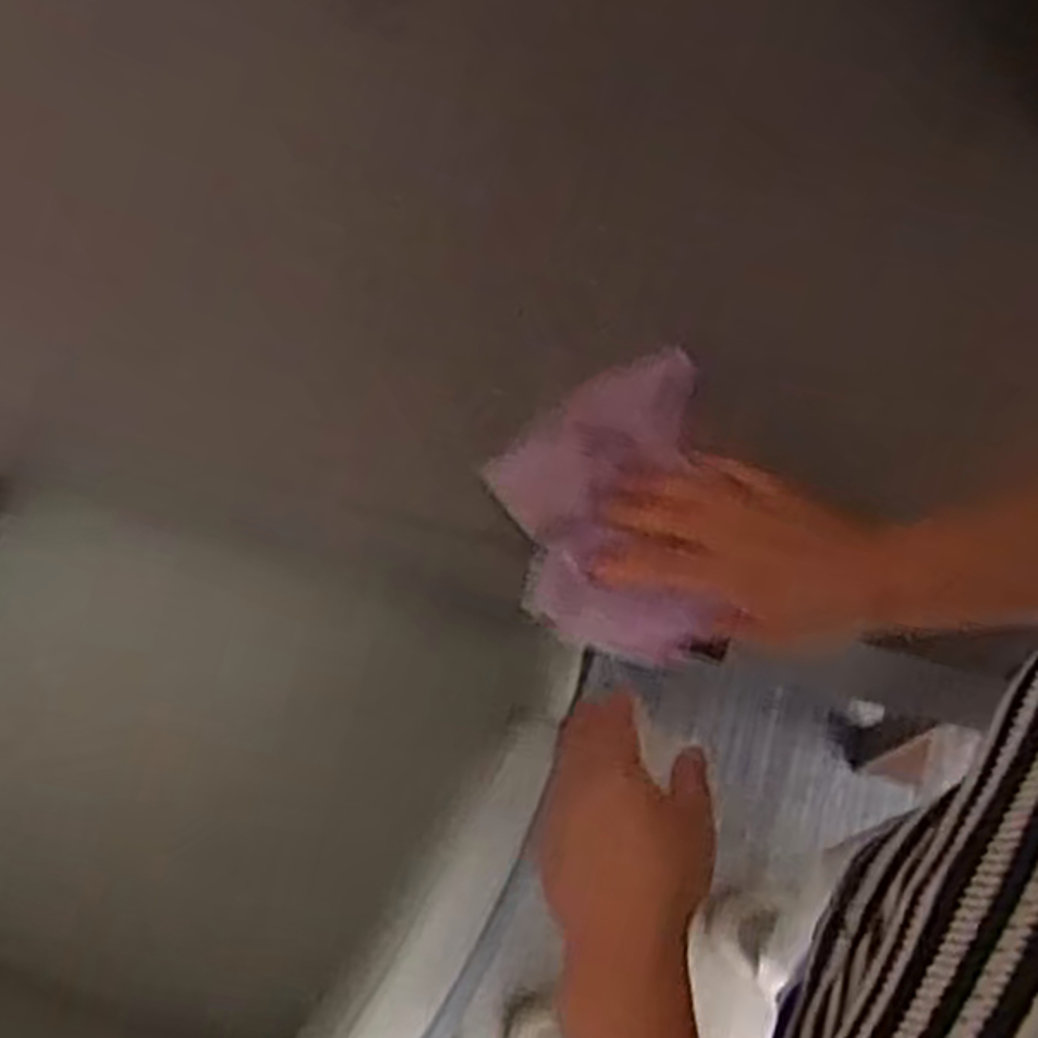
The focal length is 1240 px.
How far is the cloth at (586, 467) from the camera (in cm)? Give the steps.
Edge pixels: (664, 348), (664, 664)
Physical span ~ 17.2 cm
Span in pixels = 664 - 348 = 316 px
Depth = focal length * physical span / span in pixels = 1240 * 17.2 / 316 = 67.5 cm
